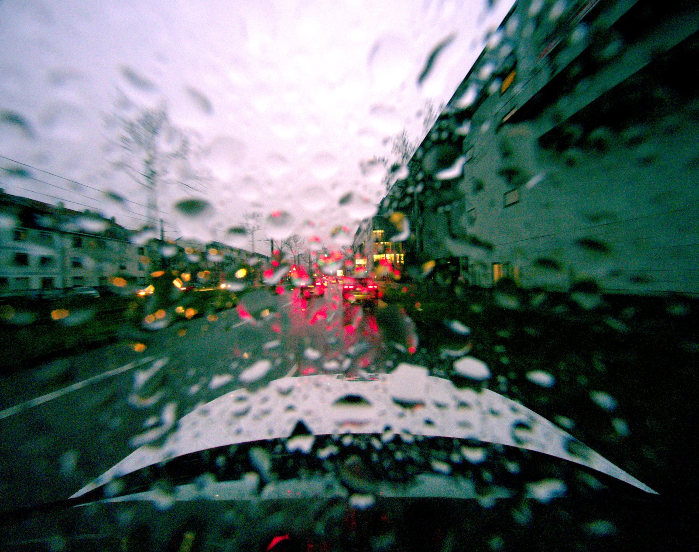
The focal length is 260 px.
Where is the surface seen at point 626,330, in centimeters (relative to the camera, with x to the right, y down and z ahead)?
(557, 112, 536)

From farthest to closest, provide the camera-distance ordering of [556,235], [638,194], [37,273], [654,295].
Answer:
[37,273], [556,235], [638,194], [654,295]

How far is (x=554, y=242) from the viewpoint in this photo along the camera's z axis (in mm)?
15981

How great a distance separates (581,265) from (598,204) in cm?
318

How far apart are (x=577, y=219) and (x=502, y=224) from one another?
6402 mm

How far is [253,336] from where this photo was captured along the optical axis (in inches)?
277

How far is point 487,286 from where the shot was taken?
75.1 feet

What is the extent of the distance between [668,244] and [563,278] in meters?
5.13

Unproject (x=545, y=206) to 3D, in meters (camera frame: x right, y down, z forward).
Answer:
(12.08, -4.23, 16.57)

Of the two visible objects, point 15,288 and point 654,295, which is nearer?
point 654,295

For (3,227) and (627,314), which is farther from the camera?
(3,227)

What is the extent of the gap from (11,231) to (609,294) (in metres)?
57.3

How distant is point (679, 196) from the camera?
1016 centimetres

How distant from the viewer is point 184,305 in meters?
14.3

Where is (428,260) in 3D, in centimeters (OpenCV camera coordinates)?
(1283, -232, 4520)

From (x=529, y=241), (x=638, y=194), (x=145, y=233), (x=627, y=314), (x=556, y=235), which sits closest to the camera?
(x=627, y=314)

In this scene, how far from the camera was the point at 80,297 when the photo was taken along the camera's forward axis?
29.0 metres

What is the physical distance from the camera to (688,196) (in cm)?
990

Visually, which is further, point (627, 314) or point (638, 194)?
point (638, 194)

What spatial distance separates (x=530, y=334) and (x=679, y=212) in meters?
10.8

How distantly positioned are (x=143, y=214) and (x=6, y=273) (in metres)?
39.7

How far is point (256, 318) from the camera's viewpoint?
10.1 m

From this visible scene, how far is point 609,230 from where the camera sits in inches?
502
